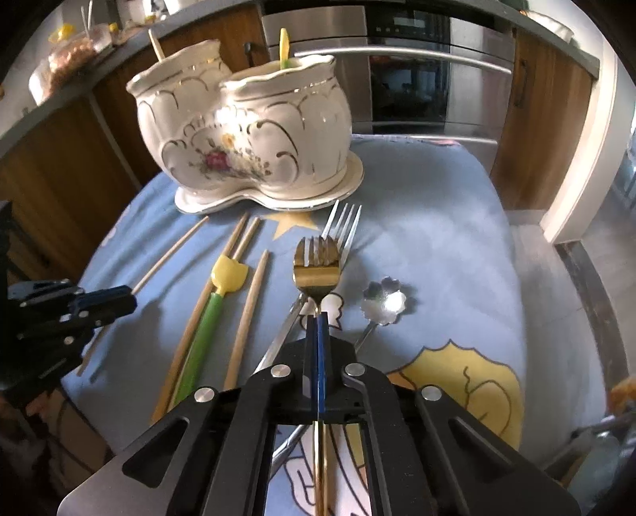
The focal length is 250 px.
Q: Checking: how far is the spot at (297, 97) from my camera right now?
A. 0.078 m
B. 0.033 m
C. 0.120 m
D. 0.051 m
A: C
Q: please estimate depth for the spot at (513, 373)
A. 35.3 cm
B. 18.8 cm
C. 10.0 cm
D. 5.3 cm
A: C
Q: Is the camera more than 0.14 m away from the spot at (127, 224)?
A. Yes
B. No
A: A
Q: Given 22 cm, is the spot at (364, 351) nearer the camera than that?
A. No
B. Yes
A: B
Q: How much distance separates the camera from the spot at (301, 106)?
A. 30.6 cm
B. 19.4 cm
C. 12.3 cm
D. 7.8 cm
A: C
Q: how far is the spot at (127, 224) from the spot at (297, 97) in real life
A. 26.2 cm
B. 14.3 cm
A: A
